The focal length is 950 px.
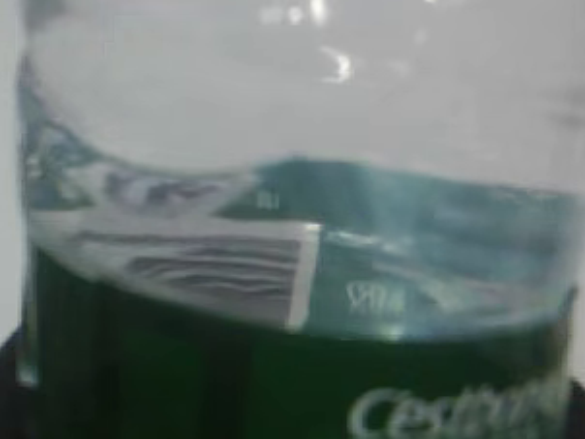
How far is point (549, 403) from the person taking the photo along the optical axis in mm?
94

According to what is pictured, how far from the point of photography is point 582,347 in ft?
1.227

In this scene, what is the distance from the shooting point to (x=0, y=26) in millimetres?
590

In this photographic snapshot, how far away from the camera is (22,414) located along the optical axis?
0.090 metres

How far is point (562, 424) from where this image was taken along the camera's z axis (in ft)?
0.300
